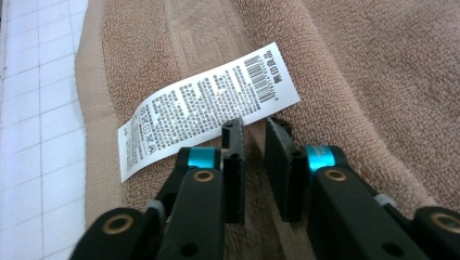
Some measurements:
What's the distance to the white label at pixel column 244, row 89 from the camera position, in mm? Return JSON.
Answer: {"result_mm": 111}
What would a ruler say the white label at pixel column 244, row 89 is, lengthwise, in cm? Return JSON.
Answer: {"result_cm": 8.8}
